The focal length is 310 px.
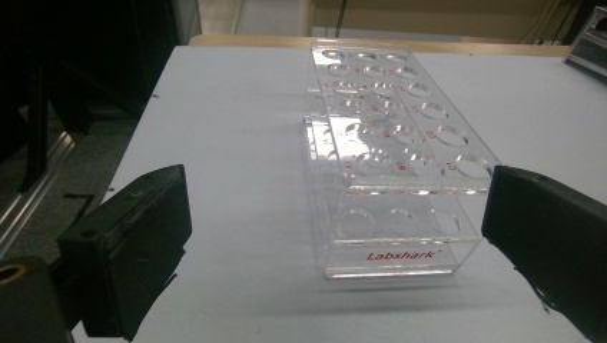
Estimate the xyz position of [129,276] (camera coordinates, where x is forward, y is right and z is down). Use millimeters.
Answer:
(62, -35, 21)

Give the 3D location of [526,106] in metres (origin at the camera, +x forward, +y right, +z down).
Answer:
(0.341, 0.246, -0.072)

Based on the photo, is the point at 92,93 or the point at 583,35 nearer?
the point at 583,35

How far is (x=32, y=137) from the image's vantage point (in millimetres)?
1054

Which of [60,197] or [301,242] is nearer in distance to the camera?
[301,242]

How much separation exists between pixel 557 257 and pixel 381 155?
0.262 ft

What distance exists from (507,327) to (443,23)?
5.381ft

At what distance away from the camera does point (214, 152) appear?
0.803 feet

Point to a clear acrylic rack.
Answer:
(390, 153)

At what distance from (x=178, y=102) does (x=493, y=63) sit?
16.12 inches

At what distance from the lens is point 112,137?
1.276m

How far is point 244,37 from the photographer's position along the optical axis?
47.4 centimetres

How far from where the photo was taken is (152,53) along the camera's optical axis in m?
1.278

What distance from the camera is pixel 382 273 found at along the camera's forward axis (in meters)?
0.177

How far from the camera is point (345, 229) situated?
0.514 feet

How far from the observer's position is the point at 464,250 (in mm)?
166

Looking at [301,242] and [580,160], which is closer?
[301,242]

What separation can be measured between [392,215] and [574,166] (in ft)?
0.718
